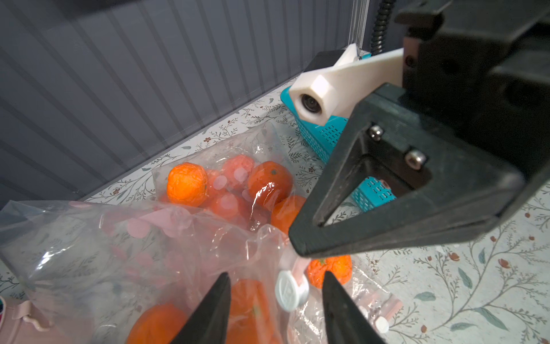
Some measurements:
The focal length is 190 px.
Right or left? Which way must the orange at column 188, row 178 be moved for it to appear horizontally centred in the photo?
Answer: right
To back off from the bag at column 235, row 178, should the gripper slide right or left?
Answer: right
